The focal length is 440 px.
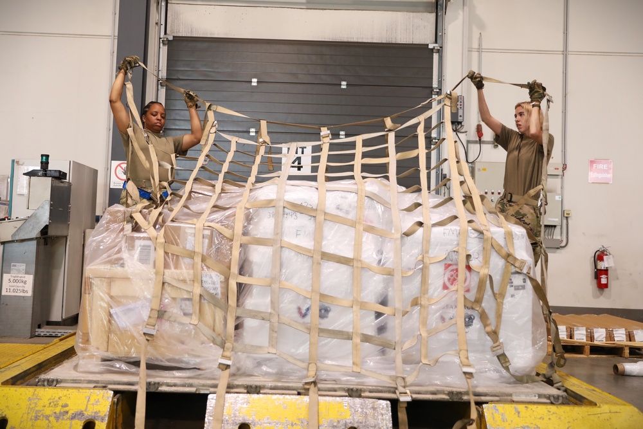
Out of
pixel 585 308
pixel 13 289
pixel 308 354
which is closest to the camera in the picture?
pixel 308 354

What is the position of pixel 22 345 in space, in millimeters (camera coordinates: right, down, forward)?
(-2474, 1081, 3676)

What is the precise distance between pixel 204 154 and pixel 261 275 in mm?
921

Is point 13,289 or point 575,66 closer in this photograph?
point 13,289

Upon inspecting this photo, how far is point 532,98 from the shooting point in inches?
117

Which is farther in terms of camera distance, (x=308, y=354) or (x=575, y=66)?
(x=575, y=66)

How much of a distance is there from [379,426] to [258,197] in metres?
1.35

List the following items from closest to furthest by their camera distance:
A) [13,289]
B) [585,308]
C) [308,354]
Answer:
[308,354] → [13,289] → [585,308]

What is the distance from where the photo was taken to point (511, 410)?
2.15 meters

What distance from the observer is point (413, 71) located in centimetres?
629

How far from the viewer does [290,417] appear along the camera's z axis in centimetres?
210

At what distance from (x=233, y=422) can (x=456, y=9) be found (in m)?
6.07

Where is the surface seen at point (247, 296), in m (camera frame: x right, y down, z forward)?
(-0.40, 0.45, 2.42)

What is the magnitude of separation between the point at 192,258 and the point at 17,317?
321 cm

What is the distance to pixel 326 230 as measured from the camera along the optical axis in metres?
2.47

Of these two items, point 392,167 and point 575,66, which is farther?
point 575,66

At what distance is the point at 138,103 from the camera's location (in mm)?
5340

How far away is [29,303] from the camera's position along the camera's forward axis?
4430 mm

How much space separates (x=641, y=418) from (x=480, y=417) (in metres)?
0.77

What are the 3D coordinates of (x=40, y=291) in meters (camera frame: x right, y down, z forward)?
(-2.90, 0.79, 4.59)

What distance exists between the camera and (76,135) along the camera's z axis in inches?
245

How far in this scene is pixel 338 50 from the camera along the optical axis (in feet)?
20.6

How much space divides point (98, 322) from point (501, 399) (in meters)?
2.19
